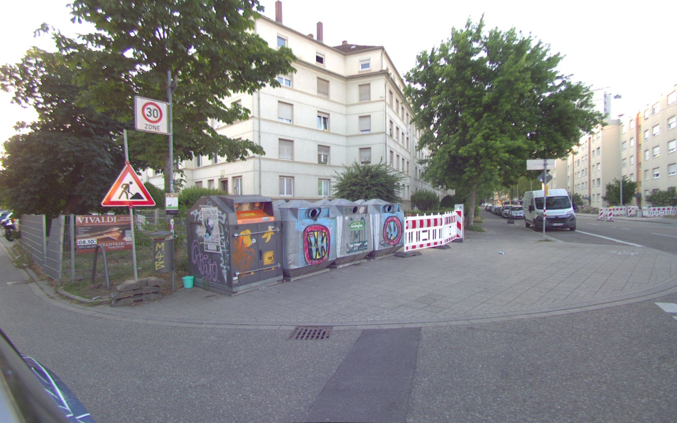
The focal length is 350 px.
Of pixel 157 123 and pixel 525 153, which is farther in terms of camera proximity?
pixel 525 153

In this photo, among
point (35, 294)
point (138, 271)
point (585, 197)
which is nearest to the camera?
point (35, 294)

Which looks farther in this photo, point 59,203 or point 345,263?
point 59,203

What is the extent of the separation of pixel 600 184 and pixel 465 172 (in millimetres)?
59786

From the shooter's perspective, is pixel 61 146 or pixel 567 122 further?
pixel 567 122

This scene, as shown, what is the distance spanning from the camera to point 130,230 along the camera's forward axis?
867 centimetres

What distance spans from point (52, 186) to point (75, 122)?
317 cm

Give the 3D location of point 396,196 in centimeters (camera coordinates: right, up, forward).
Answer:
(350, 77, 1949)

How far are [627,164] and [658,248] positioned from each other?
60.9 m

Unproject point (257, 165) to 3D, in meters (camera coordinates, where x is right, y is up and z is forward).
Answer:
(-5.85, 3.37, 27.29)

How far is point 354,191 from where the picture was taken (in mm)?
19155

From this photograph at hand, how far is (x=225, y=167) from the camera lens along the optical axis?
3009cm

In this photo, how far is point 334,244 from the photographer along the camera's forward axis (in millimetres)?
8018

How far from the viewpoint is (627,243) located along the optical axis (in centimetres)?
1233

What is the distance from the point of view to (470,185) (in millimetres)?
18794

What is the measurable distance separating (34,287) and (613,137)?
78306mm

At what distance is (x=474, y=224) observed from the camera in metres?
20.0

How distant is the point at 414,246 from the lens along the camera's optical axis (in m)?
10.4

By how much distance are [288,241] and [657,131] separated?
197ft

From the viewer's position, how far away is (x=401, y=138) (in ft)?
135

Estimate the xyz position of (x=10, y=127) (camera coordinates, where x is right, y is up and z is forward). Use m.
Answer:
(-12.62, 3.13, 13.74)

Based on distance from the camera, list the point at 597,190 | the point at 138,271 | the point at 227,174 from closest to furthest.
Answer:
the point at 138,271
the point at 227,174
the point at 597,190

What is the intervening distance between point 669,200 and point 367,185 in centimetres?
4230
